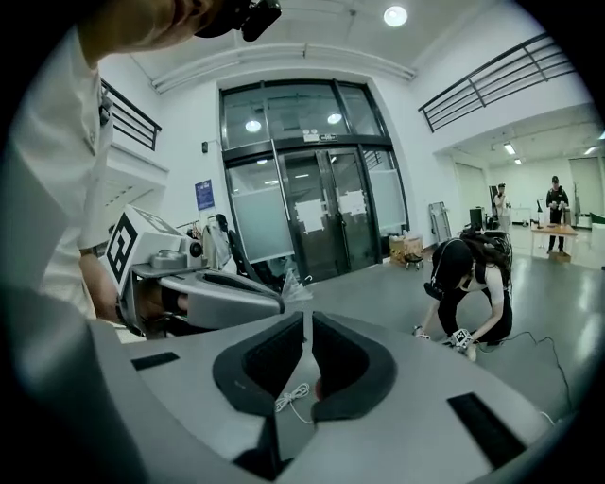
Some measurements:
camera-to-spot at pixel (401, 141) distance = 2.46 metres
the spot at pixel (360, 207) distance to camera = 2.77 metres
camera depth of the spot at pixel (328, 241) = 2.75 metres
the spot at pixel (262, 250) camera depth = 2.59 metres
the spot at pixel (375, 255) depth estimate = 2.92 metres
